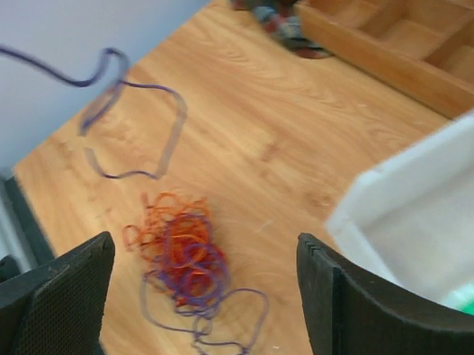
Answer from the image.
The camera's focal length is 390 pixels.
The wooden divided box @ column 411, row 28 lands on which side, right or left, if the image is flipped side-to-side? left
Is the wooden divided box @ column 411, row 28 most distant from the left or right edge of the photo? left
